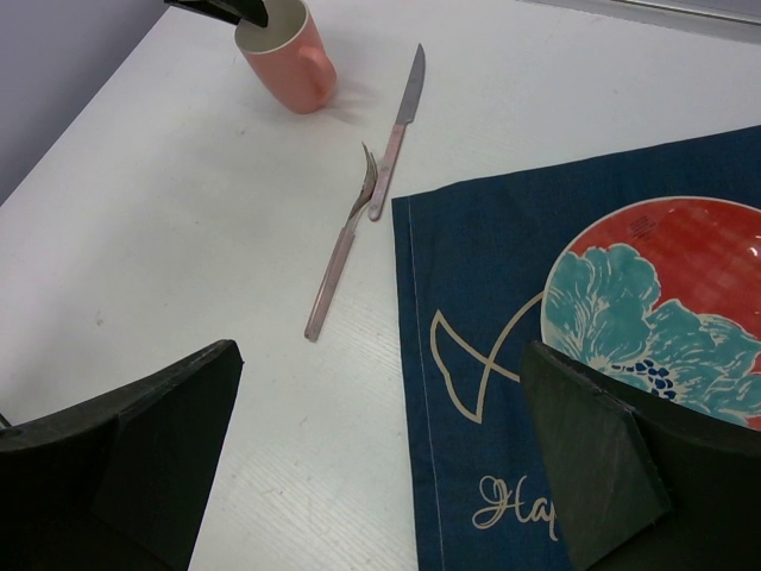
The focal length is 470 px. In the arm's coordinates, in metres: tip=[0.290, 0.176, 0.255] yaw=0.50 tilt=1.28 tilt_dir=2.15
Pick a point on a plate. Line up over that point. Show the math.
Plate: pixel (651, 302)
Going straight down, the gripper lands at: (458, 434)
Error right in the picture ≈ 0.157 m
Error up in the picture ≈ 0.094 m
Picture right, in the arm's axes = (cos(yaw), sin(yaw)) = (cos(0.50), sin(0.50)) = (0.878, 0.479)
Picture up, in the arm's axes = (-sin(yaw), cos(yaw)) = (-0.479, 0.878)
Move = error right * picture right + error up * picture up = 0.157 * (0.878, 0.479) + 0.094 * (-0.479, 0.878) = (0.093, 0.158) m
Target = tip + move = (0.290, 0.176) + (0.093, 0.158) = (0.383, 0.334) m
Length of the move = sqrt(0.093^2 + 0.158^2) = 0.183 m
Lined up before moving (within 0.02 m)? 0.183 >= 0.02, so no
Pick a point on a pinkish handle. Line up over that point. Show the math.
Pinkish handle: pixel (313, 58)
Going straight down, the gripper lands at: (458, 434)
Error right in the picture ≈ -0.114 m
Error up in the picture ≈ 0.359 m
Picture right, in the arm's axes = (cos(yaw), sin(yaw)) = (cos(0.50), sin(0.50)) = (0.878, 0.479)
Picture up, in the arm's axes = (-sin(yaw), cos(yaw)) = (-0.479, 0.878)
Move = error right * picture right + error up * picture up = -0.114 * (0.878, 0.479) + 0.359 * (-0.479, 0.878) = (-0.272, 0.261) m
Target = tip + move = (0.290, 0.176) + (-0.272, 0.261) = (0.018, 0.437) m
Length of the move = sqrt((-0.272)^2 + 0.261^2) = 0.377 m
Lined up before moving (within 0.02 m)? 0.377 >= 0.02, so no
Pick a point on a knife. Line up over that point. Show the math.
Knife: pixel (408, 107)
Going straight down, the gripper lands at: (458, 434)
Error right in the picture ≈ -0.031 m
Error up in the picture ≈ 0.344 m
Picture right, in the arm's axes = (cos(yaw), sin(yaw)) = (cos(0.50), sin(0.50)) = (0.878, 0.479)
Picture up, in the arm's axes = (-sin(yaw), cos(yaw)) = (-0.479, 0.878)
Move = error right * picture right + error up * picture up = -0.031 * (0.878, 0.479) + 0.344 * (-0.479, 0.878) = (-0.192, 0.287) m
Target = tip + move = (0.290, 0.176) + (-0.192, 0.287) = (0.098, 0.463) m
Length of the move = sqrt((-0.192)^2 + 0.287^2) = 0.345 m
Lined up before moving (within 0.02 m)? 0.345 >= 0.02, so no
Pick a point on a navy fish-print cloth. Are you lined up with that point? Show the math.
Navy fish-print cloth: pixel (479, 243)
Going straight down, the gripper lands at: (458, 434)
Error right in the picture ≈ 0.030 m
Error up in the picture ≈ 0.166 m
Picture right, in the arm's axes = (cos(yaw), sin(yaw)) = (cos(0.50), sin(0.50)) = (0.878, 0.479)
Picture up, in the arm's axes = (-sin(yaw), cos(yaw)) = (-0.479, 0.878)
Move = error right * picture right + error up * picture up = 0.030 * (0.878, 0.479) + 0.166 * (-0.479, 0.878) = (-0.053, 0.160) m
Target = tip + move = (0.290, 0.176) + (-0.053, 0.160) = (0.237, 0.336) m
Length of the move = sqrt((-0.053)^2 + 0.160^2) = 0.169 m
Lined up (within 0.02 m)? 0.169 >= 0.02, so no
